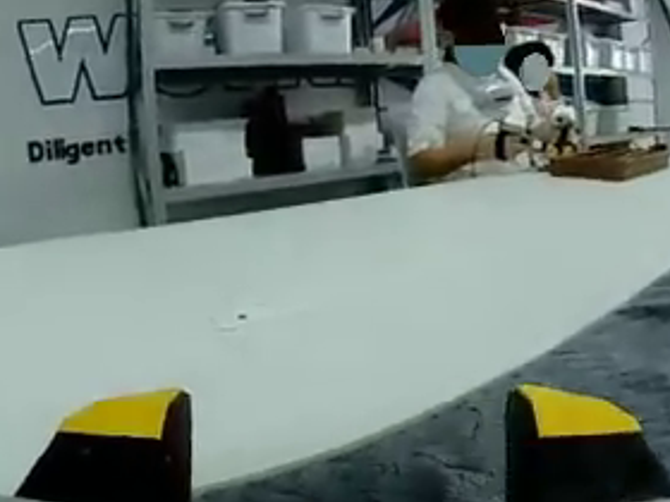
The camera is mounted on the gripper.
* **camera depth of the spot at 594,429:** 8.7 centimeters
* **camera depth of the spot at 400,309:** 49.4 centimeters
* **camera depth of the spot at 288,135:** 266.8 centimeters
